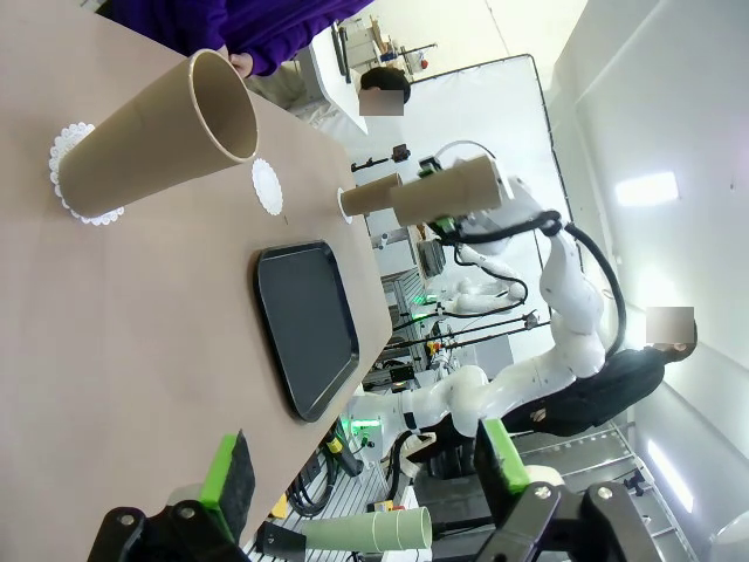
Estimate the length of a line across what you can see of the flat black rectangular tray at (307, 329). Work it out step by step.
Real size ≈ 26.2 cm
Edge pixels: (286, 247), (330, 401)
Size in the image = √((330 - 286)² + (401 - 247)²) = 160 px
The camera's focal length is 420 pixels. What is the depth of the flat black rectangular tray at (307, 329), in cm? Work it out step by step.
Depth = focal length · real size / size in the image = 420 · 26.2 / 160 = 68.8 cm
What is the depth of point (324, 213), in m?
0.94
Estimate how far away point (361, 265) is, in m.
1.14
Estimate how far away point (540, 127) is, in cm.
320.1
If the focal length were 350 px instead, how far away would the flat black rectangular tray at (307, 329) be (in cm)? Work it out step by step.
Depth = focal length · real size / size in the image = 350 · 26.2 / 160 = 57.3 cm
